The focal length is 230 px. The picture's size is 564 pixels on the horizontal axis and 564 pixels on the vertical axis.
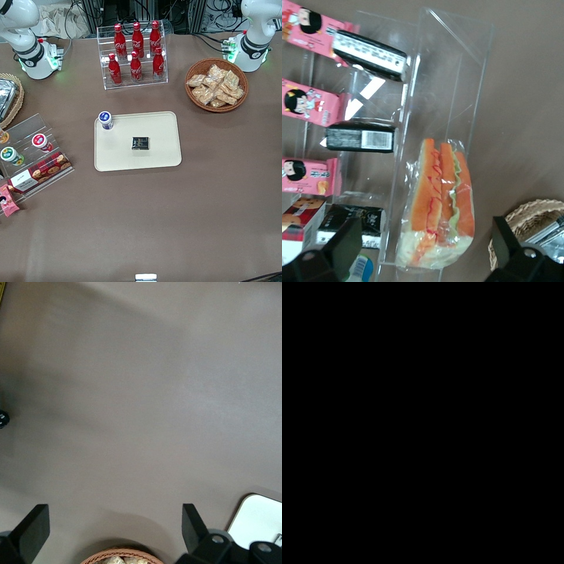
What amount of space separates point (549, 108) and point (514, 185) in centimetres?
15.6

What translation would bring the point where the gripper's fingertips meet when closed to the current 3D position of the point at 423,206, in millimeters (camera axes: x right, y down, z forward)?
(-4, -5, 16)

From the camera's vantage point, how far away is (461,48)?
37.5 centimetres

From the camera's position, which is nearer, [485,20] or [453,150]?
[453,150]

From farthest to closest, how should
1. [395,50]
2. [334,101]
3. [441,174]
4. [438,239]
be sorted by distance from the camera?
1. [334,101]
2. [395,50]
3. [441,174]
4. [438,239]

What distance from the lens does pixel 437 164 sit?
214mm

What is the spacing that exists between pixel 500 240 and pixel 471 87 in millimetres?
313

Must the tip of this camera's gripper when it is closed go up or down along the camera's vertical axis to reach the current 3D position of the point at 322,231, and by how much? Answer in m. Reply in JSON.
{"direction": "down", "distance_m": 0.051}

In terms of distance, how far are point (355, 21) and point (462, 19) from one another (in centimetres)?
17.0

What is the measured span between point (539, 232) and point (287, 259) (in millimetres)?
379

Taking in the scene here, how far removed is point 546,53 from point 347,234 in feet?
1.362

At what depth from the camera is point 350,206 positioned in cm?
31.6

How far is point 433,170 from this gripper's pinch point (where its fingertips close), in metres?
0.057

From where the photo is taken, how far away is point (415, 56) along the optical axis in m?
0.376

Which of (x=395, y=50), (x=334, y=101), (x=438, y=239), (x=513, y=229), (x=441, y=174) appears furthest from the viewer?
(x=513, y=229)

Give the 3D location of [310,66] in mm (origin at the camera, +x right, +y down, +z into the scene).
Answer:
(-180, -119, 378)

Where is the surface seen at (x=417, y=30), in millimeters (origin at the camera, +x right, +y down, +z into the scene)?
(-8, -179, 369)

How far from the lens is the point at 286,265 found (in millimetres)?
105

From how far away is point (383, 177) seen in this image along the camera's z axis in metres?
0.411

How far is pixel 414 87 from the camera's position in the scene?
1.264ft

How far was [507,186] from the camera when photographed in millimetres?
418

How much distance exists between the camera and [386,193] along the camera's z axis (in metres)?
0.415

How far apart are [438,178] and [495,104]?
24.5cm

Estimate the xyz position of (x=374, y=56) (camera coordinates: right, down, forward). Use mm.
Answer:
(-50, -88, 241)

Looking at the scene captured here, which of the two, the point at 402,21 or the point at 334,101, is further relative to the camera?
the point at 402,21

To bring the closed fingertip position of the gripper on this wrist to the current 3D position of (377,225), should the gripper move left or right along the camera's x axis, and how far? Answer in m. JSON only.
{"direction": "left", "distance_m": 0.060}

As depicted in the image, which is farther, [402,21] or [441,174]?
[402,21]
